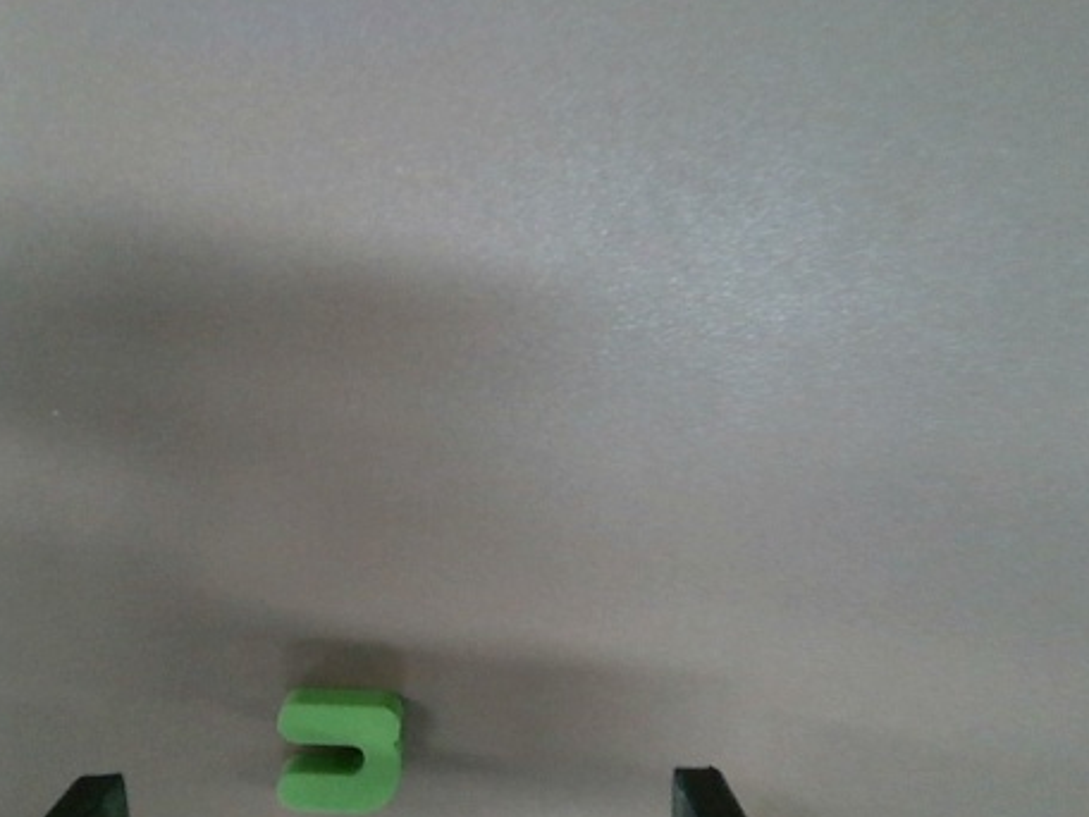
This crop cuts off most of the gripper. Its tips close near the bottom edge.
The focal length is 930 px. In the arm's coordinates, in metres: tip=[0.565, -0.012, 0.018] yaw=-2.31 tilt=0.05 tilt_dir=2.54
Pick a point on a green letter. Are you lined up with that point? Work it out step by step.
Green letter: pixel (342, 751)
Going straight down, the gripper lands at: (407, 739)
Error right in the picture ≈ -0.013 m
Error up in the picture ≈ -0.006 m
Picture right, in the arm's axes = (cos(yaw), sin(yaw)) = (cos(-2.31), sin(-2.31)) = (-0.674, -0.739)
Picture up, in the arm's axes = (-sin(yaw), cos(yaw)) = (0.739, -0.674)
Move = error right × picture right + error up × picture up = -0.013 × (-0.674, -0.739) + (-0.006) × (0.739, -0.674) = (0.004, 0.014) m
Target = tip + move = (0.565, -0.012) + (0.004, 0.014) = (0.569, 0.002) m
Distance to move = √(0.004² + 0.014²) = 0.015 m
Lined up (within 0.02 m)? 0.015 < 0.02, so yes
